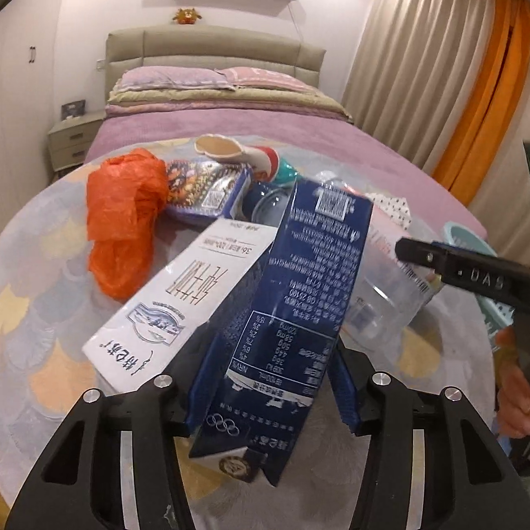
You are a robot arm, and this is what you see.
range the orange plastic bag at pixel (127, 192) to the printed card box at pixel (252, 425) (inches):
6
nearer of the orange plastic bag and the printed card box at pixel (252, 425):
printed card box
